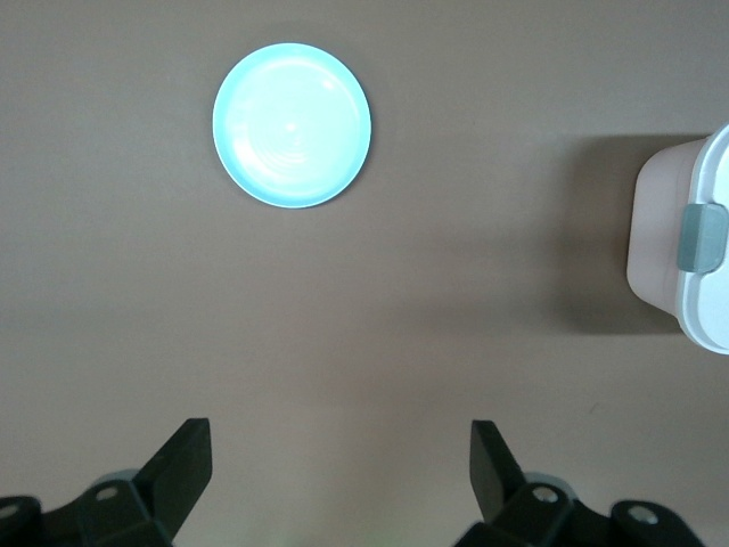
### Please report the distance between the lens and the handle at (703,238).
The camera is separated from the handle at (703,238) by 41.0 cm.

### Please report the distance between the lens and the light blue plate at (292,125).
The camera is separated from the light blue plate at (292,125) by 52.6 cm.

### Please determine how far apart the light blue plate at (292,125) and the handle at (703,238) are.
From the light blue plate at (292,125) to the handle at (703,238) it is 44.6 cm.

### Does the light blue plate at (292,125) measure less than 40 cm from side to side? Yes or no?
yes

